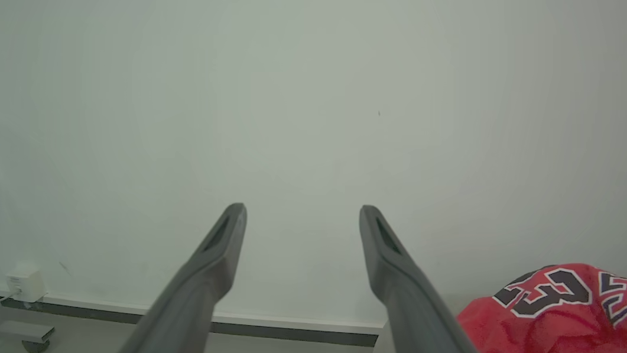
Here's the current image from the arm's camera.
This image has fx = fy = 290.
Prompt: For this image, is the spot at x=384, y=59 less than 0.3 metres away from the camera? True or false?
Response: false

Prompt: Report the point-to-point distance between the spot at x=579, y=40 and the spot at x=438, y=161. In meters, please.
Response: roughly 0.316 metres

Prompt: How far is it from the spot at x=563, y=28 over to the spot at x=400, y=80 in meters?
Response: roughly 0.292 metres

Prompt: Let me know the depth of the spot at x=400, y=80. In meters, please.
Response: roughly 0.571 metres

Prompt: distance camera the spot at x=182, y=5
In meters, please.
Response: roughly 0.579 metres

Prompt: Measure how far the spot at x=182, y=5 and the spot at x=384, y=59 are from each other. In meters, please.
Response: roughly 0.411 metres

